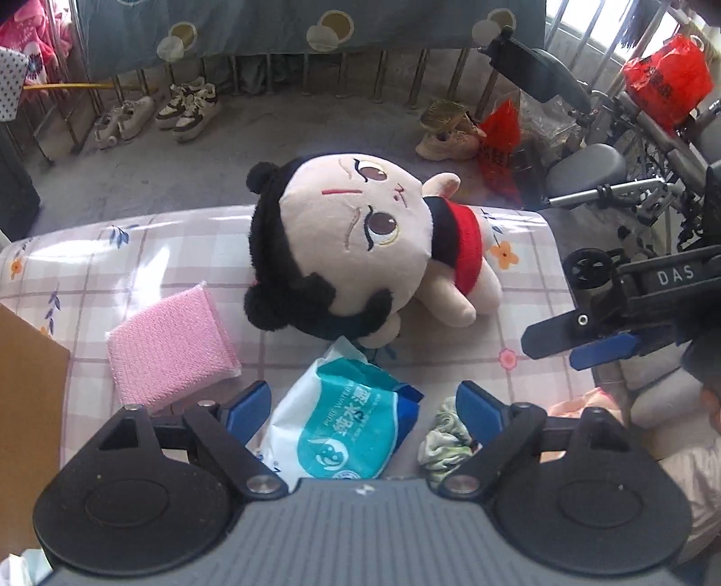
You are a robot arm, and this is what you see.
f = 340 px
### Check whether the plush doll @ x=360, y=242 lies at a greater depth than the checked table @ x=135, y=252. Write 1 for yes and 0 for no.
0

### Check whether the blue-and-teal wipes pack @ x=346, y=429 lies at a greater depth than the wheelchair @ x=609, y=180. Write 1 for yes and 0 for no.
0

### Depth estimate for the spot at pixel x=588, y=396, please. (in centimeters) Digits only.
24.9

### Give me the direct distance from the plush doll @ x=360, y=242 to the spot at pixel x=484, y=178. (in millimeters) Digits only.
1005

